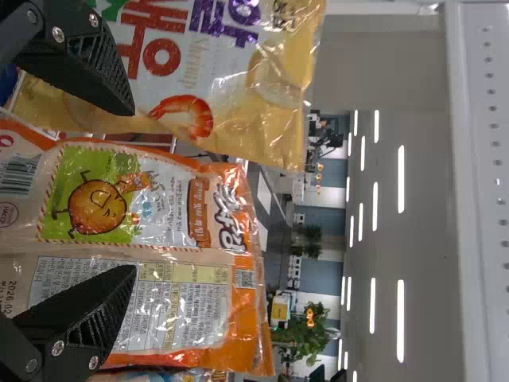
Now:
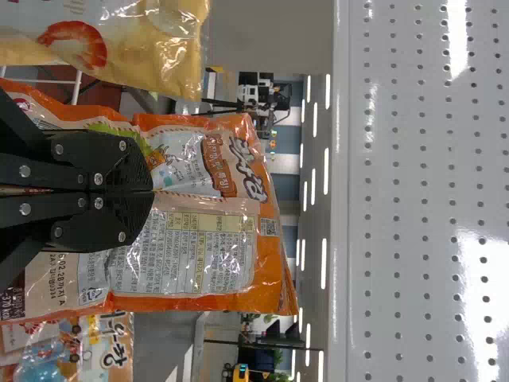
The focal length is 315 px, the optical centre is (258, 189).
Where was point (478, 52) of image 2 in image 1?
out of view
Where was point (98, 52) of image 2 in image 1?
[204, 123]
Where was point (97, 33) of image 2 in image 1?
[206, 106]
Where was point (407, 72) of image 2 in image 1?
out of view
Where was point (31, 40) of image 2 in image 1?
[143, 114]
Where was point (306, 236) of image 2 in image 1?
[353, 273]
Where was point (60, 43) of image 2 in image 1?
[169, 116]
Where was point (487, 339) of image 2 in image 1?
out of view
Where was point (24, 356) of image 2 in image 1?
out of view
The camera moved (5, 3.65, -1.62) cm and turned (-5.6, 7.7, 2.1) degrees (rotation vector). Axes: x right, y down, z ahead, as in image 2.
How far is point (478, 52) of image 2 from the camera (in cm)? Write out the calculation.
In image 1: out of view, so can't triangulate
Estimated depth ≈ 29.6 cm
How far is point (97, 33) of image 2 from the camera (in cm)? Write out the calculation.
In image 1: (206, 106)
Lens distortion: small
Corrected for the turn = (206, 106) rotated by (5.6, -7.7, -2.1) degrees = (155, 72)
Parallax in x = 155 - 97 = 58 px
Pixels from centre = 155 - 258 = -103 px
Depth = (focal length · move right - pixels from centre · move ahead) / parallax = (315 · 5 - (-103) · (-1.62)) / 58 = (1575 - 166.86) / 58 = 1408.14 / 58 = 24.3 cm
